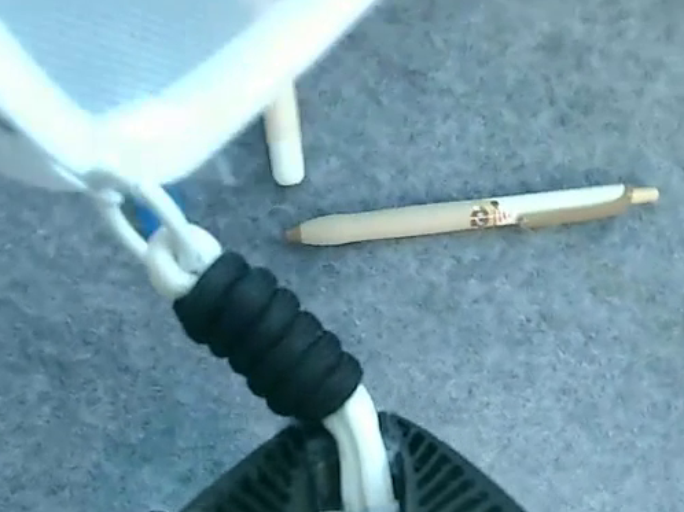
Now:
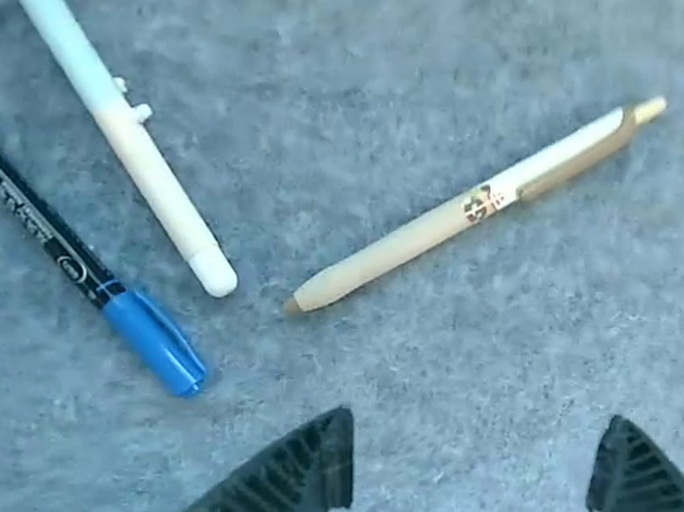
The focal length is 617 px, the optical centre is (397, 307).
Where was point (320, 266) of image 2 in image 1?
[330, 211]
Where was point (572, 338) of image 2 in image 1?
[509, 352]
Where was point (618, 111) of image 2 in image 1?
[621, 187]
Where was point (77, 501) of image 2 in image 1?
[25, 328]
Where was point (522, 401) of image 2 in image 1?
[449, 388]
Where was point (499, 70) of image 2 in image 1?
[543, 110]
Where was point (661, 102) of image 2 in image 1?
[655, 193]
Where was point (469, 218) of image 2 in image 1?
[471, 223]
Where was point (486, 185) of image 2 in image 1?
[495, 202]
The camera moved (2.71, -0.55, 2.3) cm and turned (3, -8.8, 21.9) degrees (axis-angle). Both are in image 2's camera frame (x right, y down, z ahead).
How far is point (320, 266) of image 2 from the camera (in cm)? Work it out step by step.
Same point in image 1: (330, 211)
Lens distortion: small
Without the rotation = (330, 211) rotated by (-3, 8.8, -21.9) degrees = (398, 257)
Disparity in x = 398 - 320 = 78 px
Pixels from centre = 398 - 397 = 1 px
Depth = (focal length · move right - pixels from centre · move ahead) / disparity = (617 · 2.71 - 1 · 2.3) / 78 = (1672.07 - 2.3) / 78 = 1669.77 / 78 = 21.4 cm
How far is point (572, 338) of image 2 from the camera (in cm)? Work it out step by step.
Same point in image 1: (509, 352)
Lens distortion: small
Without the rotation = (509, 352) rotated by (-3, 8.8, -21.9) degrees = (624, 321)
Disparity in x = 624 - 572 = 52 px
Pixels from centre = 624 - 397 = 227 px
Depth = (focal length · move right - pixels from centre · move ahead) / disparity = (617 · 2.71 - 227 · 2.3) / 52 = (1672.07 - 522.1) / 52 = 1149.97 / 52 = 22.1 cm
